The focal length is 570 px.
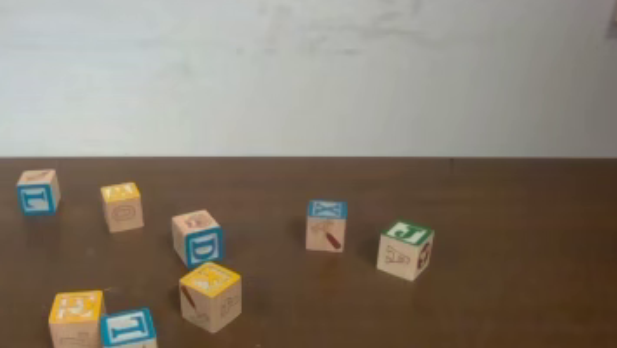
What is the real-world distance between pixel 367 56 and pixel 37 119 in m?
0.362

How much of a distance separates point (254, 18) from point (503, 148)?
0.306 metres

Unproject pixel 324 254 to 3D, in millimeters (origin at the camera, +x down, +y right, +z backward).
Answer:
(66, 12, -459)

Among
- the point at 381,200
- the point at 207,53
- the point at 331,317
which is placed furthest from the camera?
the point at 207,53

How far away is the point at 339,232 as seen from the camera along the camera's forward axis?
0.456 metres

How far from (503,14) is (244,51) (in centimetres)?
25.6

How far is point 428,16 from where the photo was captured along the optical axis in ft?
1.928

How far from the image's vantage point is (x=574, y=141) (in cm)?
65.8

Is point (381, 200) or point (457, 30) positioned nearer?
point (381, 200)

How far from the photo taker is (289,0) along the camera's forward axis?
0.569 m

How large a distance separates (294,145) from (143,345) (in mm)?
358

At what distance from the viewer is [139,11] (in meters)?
0.560

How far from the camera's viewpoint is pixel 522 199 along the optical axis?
1.850 ft

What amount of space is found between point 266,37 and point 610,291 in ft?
1.229

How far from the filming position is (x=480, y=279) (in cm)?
44.0

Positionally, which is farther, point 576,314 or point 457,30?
point 457,30

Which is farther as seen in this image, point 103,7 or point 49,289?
point 103,7

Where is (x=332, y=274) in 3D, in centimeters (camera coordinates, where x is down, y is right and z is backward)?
(7.7, 1.8, -43.3)

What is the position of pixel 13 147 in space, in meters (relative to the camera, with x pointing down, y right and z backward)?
(-0.032, -0.336, -0.608)

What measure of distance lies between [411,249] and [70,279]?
258 mm

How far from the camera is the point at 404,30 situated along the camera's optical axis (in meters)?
0.592

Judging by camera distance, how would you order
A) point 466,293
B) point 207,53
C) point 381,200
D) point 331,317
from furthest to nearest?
point 207,53
point 381,200
point 466,293
point 331,317

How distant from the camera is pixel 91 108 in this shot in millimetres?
597
